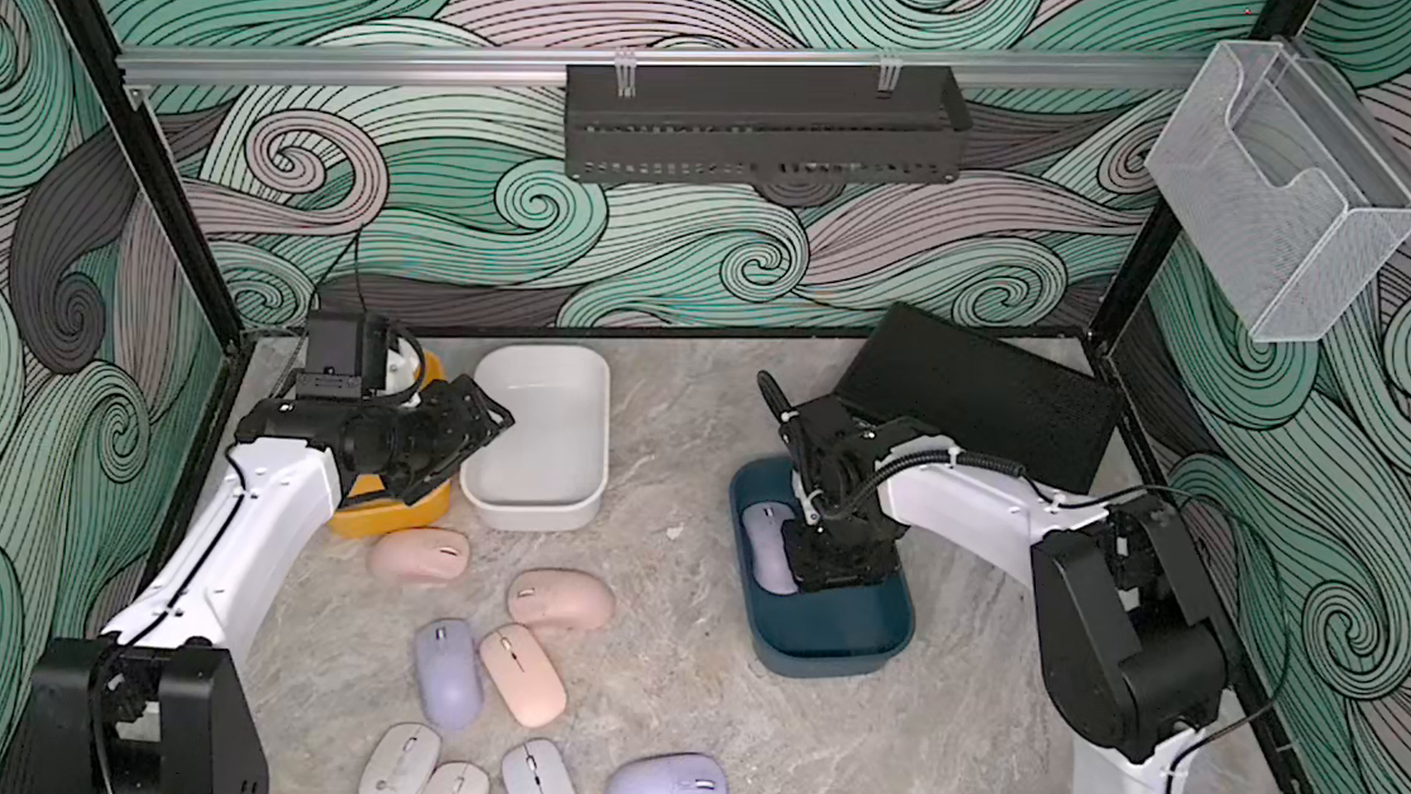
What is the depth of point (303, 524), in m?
0.579
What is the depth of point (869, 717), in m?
0.903
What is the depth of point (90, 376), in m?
0.967
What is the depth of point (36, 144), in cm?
88.1
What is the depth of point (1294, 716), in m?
0.933
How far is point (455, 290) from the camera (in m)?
1.253
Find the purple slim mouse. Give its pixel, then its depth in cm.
(450, 674), 90.9 cm
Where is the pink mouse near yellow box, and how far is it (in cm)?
(399, 554), 100.1 cm
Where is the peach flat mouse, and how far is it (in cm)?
(512, 660), 91.5 cm
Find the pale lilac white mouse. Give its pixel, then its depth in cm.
(540, 787), 83.4 cm
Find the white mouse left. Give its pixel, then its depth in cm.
(404, 757), 85.2 cm
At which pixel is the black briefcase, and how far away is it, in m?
(985, 382), 1.126 m
